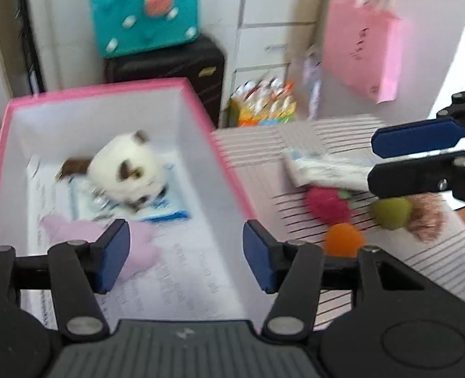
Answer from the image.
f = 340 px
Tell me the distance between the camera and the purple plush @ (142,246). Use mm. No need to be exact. ~323 millimetres
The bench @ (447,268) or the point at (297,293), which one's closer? the point at (297,293)
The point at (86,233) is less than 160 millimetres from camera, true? no
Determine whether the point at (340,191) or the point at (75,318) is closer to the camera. the point at (75,318)
